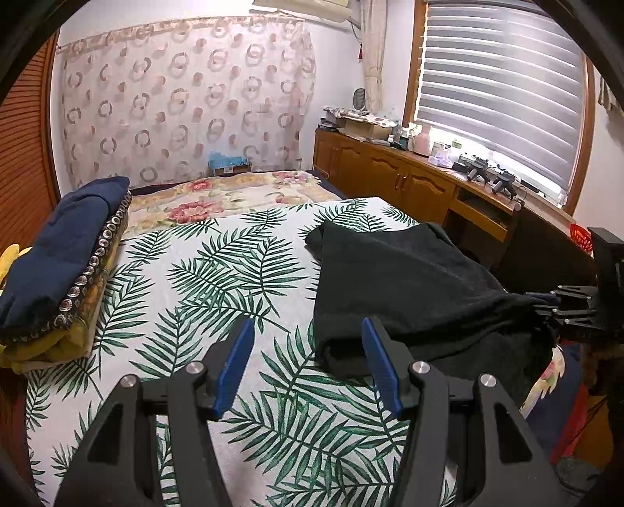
depth from camera for the spot at (x=121, y=278)
No need to be exact.
=> The camera is separated from the spot at (x=121, y=278) by 10 inches.
Q: distance between the spot at (x=410, y=381) and the spot at (x=123, y=188)? No need to be exact.
=> In the real scene, the spot at (x=410, y=381) and the spot at (x=123, y=188) are separated by 17 inches, point to point.
Depth-wise, which is further back, the spot at (x=170, y=256) or the spot at (x=358, y=143)?
=> Seen from the camera, of the spot at (x=170, y=256) and the spot at (x=358, y=143) the further one is the spot at (x=358, y=143).
What's the camera depth reading for the spot at (x=410, y=381)? No need to be exact.
=> From the viewpoint of this photo, the spot at (x=410, y=381) is 3 inches away.
How far off is the spot at (x=336, y=62) from whoever took this picture? No need to be exact.
=> The spot at (x=336, y=62) appears at a camera distance of 68 inches.
Farther one, the spot at (x=123, y=188) or the spot at (x=200, y=380)?
=> Of the pair the spot at (x=123, y=188) and the spot at (x=200, y=380), the one farther out is the spot at (x=123, y=188).
